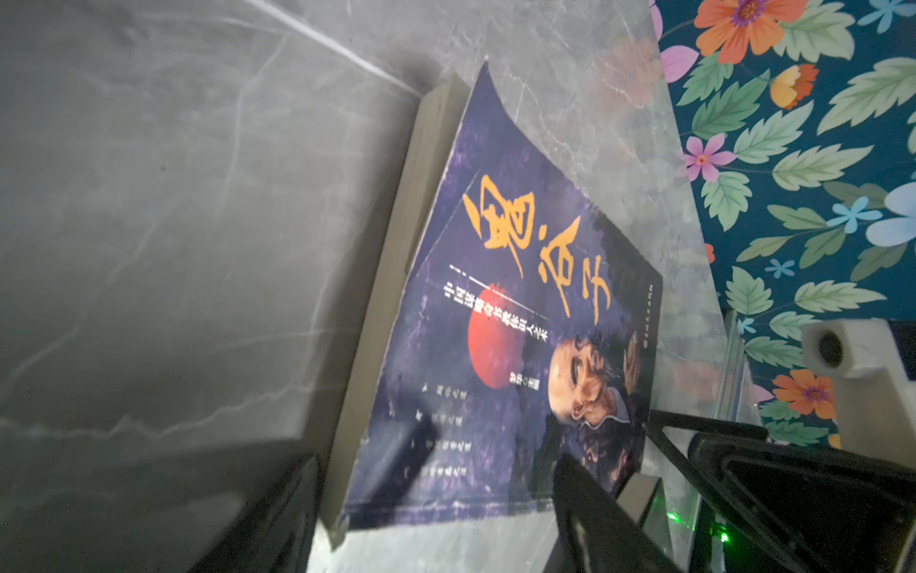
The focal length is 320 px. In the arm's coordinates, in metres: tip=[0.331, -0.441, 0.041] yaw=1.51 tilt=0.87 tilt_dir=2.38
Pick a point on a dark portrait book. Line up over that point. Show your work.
Dark portrait book: at (501, 375)
Going straight down, the gripper lands at: (414, 464)
Gap right in the image ≈ 0.042 m
Gap up in the image ≈ 0.024 m
Image right, in the arm's axes = (cos(yaw), sin(yaw)) = (cos(1.51), sin(1.51)) = (0.061, 0.998)
Image up, in the arm's axes = (-sin(yaw), cos(yaw)) = (-0.998, 0.061)
Move = gap right * image right + gap up * image up = 0.042 * (0.061, 0.998) + 0.024 * (-0.998, 0.061) = (-0.021, 0.043) m
Goal = tip + move = (0.331, -0.441) + (-0.021, 0.043) = (0.310, -0.398) m
Distance to move = sqrt((-0.021)^2 + 0.043^2) = 0.048 m
Lined up already (within 0.02 m)? 0.048 >= 0.02, so no
